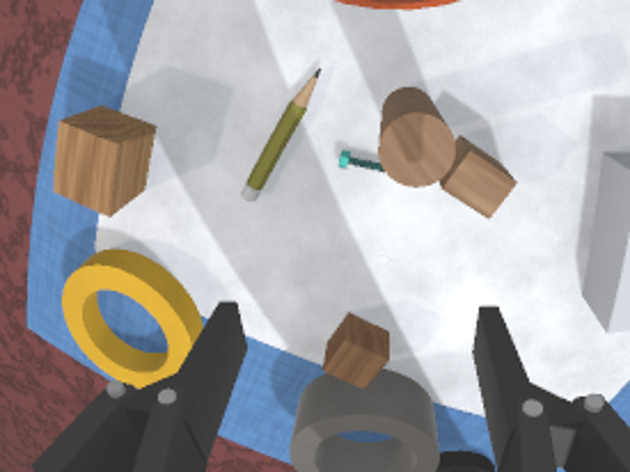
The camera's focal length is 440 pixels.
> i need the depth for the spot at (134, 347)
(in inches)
~13.8 inches
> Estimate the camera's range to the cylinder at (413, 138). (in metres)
~0.160 metres
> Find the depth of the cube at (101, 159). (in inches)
~8.9 inches
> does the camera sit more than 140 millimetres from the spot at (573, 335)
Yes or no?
yes
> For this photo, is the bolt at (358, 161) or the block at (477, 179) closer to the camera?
the block
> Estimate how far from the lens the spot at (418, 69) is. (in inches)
~8.8 inches
